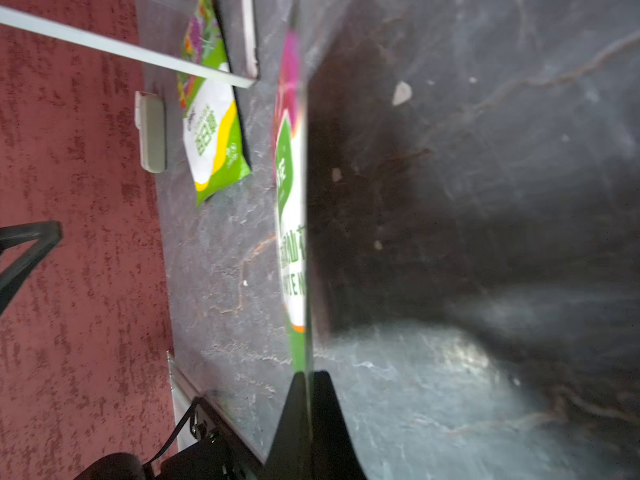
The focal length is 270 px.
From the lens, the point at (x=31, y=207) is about 42.6 centimeters away.
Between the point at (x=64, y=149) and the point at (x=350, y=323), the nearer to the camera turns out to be the point at (x=350, y=323).
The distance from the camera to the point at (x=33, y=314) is 42.3 centimeters.
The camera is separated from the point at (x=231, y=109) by 22.1 centimeters.
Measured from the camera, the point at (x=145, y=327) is 52.5 centimeters away.
